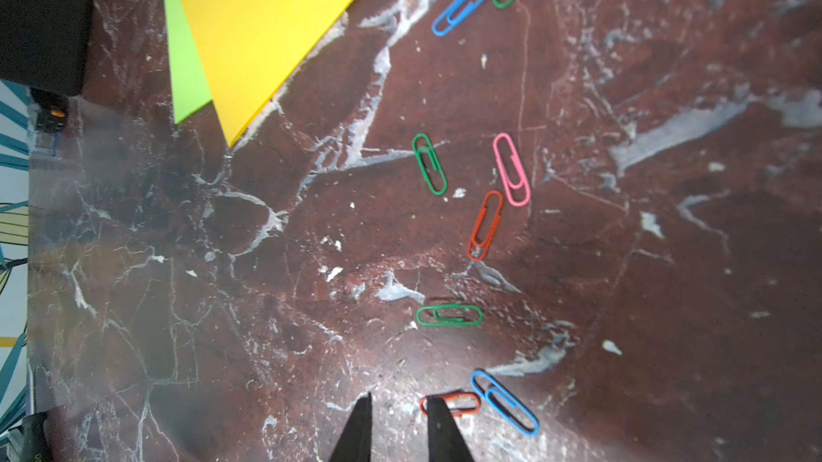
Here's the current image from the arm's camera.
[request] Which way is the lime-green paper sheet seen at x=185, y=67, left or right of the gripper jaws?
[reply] Hmm, left.
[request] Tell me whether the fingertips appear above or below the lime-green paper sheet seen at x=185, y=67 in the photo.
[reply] The fingertips appear below the lime-green paper sheet seen at x=185, y=67 in the photo.
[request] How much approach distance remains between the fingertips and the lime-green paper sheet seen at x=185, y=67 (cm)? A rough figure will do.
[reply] Something like 21 centimeters.
